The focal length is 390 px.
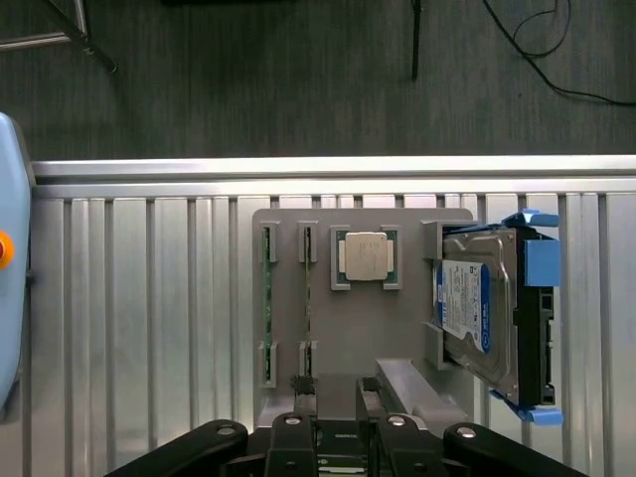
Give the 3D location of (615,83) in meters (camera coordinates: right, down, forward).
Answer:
(0.980, -0.523, 1.270)

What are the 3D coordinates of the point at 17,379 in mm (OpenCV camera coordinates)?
(-283, 128, 365)

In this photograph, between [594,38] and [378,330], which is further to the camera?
[594,38]

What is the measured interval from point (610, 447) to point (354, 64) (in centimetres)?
116.7

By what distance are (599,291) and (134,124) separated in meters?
1.26

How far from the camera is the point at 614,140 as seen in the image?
1.26 m

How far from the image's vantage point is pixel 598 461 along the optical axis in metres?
0.38

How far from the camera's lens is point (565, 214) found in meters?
0.38

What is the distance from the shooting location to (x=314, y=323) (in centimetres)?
36.4

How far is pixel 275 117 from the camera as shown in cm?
122.4

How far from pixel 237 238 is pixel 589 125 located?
4.477 ft

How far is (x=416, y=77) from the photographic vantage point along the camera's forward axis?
1.24 metres

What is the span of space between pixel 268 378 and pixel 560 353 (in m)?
0.28

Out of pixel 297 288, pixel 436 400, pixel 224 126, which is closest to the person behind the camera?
pixel 436 400

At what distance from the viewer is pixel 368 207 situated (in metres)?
0.38

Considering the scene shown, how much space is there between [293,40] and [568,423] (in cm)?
123.1

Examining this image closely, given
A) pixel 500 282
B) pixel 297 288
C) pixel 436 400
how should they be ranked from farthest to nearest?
pixel 297 288 → pixel 436 400 → pixel 500 282

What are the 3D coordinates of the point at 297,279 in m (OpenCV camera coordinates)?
(-0.018, 0.034, 0.365)

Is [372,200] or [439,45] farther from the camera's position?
[439,45]

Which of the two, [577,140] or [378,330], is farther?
[577,140]

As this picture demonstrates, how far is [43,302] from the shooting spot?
36.9cm

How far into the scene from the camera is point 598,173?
0.38m

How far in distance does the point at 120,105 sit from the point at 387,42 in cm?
86.5
